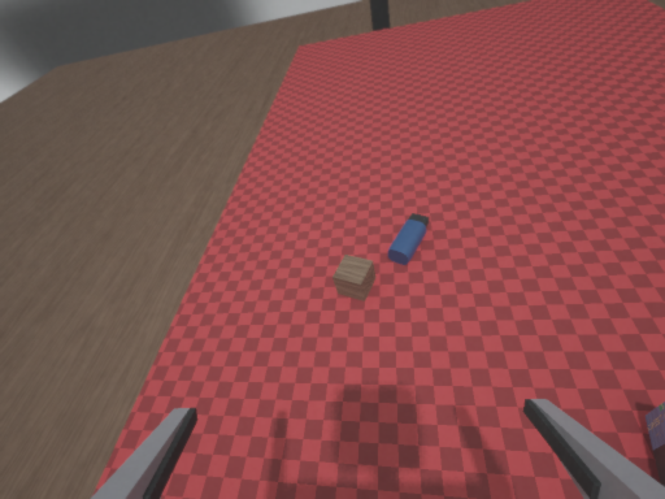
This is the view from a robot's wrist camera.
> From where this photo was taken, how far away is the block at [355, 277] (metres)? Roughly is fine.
The block at [355, 277] sits about 0.29 m away.
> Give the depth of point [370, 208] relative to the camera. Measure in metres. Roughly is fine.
Maybe 0.38 m.
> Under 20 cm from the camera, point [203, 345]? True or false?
False
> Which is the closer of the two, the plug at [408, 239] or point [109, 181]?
The plug at [408, 239].
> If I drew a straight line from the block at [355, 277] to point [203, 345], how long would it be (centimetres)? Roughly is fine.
I get 15 cm.
